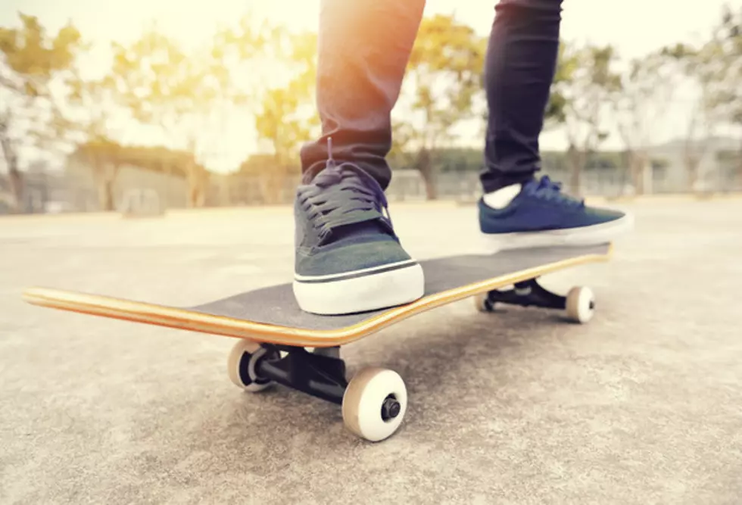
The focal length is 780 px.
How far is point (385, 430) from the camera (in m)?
0.709
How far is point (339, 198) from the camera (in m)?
0.818
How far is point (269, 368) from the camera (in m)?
0.815
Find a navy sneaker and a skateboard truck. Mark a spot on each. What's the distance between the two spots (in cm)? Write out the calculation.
Navy sneaker: pixel (350, 246), depth ≈ 76.8 cm
Skateboard truck: pixel (324, 382), depth ≈ 76.8 cm
Difference in the image plane ≈ 13.6 cm
Depth difference = 76.8 - 76.8 = 0.0 cm
Straight-line distance = sqrt(difference in the image plane^2 + depth difference^2) = sqrt(13.6^2 + 0.0^2) = 13.6 cm
